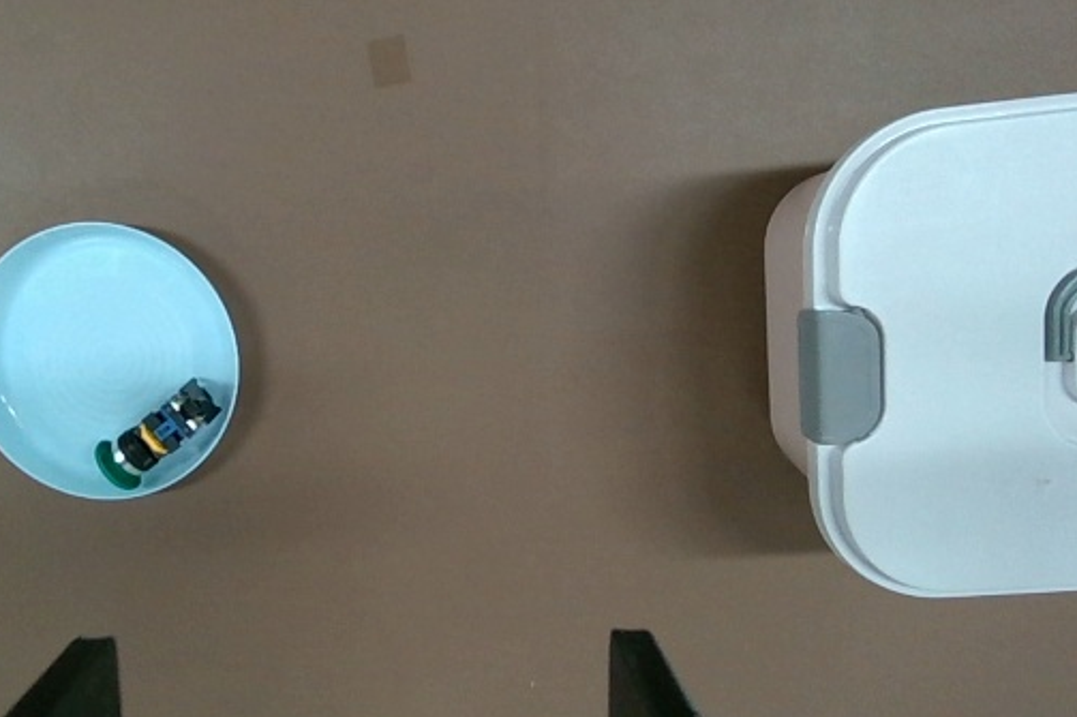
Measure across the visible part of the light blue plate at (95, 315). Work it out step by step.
Physical span ≈ 18.4 cm
Opposite edges: (100, 223), (100, 497)
Span in pixels = 497 − 223 = 274 px
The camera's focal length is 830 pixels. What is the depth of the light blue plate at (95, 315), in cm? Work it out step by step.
Distance = focal length × physical span / span in pixels = 830 × 18.4 / 274 = 55.7 cm
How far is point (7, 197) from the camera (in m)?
0.544
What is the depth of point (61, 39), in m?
0.528
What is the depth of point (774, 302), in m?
0.491
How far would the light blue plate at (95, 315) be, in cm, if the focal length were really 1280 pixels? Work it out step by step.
Distance = focal length × physical span / span in pixels = 1280 × 18.4 / 274 = 86.0 cm
